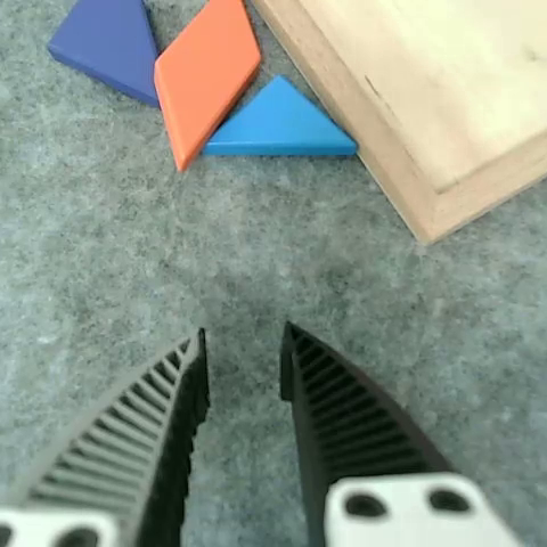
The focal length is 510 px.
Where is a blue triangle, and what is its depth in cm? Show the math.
Pixel: (275, 122)
Opposite edges: (279, 75), (279, 154)
Apparent span = 154 − 75 = 79 px
Actual span ≈ 2.5 cm
Depth = focal length × actual span ÷ apparent span = 510 × 2.5 ÷ 79 = 16.1 cm
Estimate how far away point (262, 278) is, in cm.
15.4
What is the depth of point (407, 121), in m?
0.158
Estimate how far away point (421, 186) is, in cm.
15.5
